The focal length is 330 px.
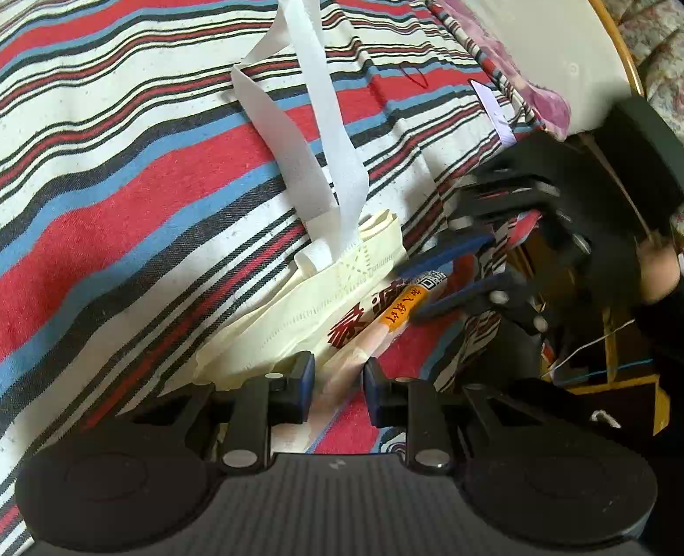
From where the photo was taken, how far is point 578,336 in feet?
3.35

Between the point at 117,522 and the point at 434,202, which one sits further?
the point at 434,202

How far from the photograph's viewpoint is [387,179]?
222mm

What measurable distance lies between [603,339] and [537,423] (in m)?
1.18

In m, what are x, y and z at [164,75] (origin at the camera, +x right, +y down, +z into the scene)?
(-0.101, -0.118, 0.143)

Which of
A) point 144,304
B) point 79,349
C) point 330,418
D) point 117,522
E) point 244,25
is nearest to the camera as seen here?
point 117,522

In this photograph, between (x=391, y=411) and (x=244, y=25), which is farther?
(x=244, y=25)

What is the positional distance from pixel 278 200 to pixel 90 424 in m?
0.14

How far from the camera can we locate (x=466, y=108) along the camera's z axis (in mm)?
360

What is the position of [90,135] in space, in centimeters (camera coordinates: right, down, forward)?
(-12.0, -6.9, 11.2)

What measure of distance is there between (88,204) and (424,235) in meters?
0.21

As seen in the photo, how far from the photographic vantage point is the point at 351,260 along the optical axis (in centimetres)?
17.2

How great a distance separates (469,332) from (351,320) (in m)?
0.14

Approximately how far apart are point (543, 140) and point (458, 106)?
8.15 inches

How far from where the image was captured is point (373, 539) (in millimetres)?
37

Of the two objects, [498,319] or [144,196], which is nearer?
[144,196]

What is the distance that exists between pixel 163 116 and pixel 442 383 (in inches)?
9.36

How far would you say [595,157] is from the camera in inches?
6.06

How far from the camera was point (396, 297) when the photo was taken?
18.6 centimetres

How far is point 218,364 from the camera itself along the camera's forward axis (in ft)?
0.40

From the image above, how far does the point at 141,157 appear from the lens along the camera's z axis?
0.13 meters

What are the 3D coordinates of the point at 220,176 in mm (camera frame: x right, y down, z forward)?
(-60, -50, 150)

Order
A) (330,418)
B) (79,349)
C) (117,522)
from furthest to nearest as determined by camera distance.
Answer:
1. (330,418)
2. (79,349)
3. (117,522)
